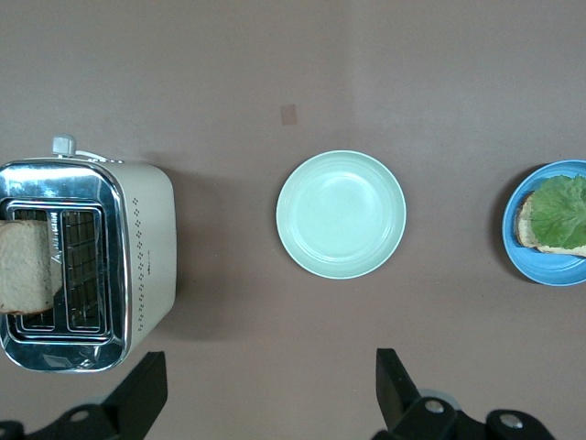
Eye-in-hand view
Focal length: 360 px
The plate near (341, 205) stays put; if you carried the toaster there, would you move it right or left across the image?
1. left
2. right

2

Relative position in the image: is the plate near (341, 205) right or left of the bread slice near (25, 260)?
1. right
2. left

1

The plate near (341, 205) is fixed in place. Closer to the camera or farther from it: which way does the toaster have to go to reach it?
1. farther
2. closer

1

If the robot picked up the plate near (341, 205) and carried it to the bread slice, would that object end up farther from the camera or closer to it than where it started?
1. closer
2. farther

1

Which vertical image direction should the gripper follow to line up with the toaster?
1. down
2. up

2

